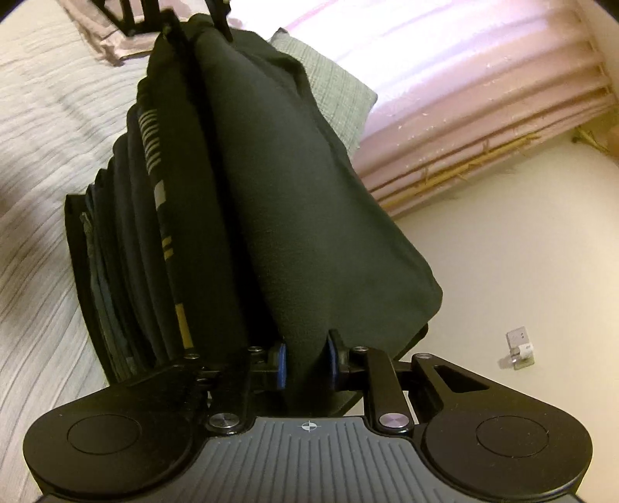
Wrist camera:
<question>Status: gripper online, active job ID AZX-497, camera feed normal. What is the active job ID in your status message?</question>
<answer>The active job ID is AZX-497.</answer>
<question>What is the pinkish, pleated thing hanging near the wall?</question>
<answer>A curtain.</answer>
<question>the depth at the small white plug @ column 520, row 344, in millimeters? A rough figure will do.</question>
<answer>930 mm</answer>
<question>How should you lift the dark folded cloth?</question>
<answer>Grip firmly, lift slowly, keep it folded.</answer>
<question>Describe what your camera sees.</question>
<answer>A gripper is closed around part of a dark stack of folded fabric on a pale striped cover, with a pillow, a pinkish curtain and a light wall behind it.</answer>
